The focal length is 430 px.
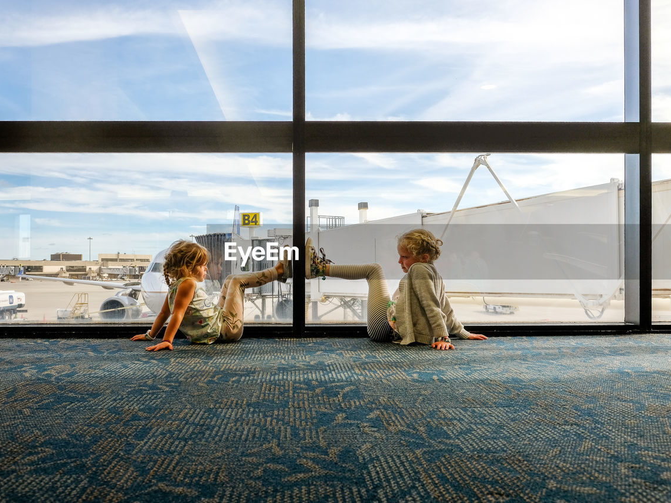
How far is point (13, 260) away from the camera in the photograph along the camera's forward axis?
319 cm

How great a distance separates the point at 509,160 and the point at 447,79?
804mm

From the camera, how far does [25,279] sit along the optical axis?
3221 millimetres

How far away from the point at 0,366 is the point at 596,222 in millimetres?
4172

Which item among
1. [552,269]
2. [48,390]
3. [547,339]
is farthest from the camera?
[552,269]

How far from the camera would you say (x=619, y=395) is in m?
1.68

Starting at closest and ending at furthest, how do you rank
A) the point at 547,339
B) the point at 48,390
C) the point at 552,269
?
the point at 48,390 → the point at 547,339 → the point at 552,269

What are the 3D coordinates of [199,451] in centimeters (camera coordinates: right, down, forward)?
(-36, 53, 111)

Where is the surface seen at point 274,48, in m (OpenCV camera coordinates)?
(-0.46, -1.55, 3.24)

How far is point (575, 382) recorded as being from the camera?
74.2 inches

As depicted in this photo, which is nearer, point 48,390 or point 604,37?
point 48,390

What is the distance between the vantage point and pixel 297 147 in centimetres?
313

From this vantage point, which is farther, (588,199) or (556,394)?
(588,199)

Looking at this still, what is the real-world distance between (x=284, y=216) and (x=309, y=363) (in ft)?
4.40

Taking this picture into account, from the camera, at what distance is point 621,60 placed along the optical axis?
3.41 metres

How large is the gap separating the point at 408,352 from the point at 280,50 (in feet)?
7.84

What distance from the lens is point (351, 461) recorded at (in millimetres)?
1074

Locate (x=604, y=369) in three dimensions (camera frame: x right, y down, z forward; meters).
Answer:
(1.32, 0.58, 2.15)

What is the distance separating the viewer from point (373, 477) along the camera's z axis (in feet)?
3.26

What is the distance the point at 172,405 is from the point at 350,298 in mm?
2082

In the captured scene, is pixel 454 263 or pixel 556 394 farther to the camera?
pixel 454 263

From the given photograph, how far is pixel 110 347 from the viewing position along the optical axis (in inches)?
107

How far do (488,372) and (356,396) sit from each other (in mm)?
758
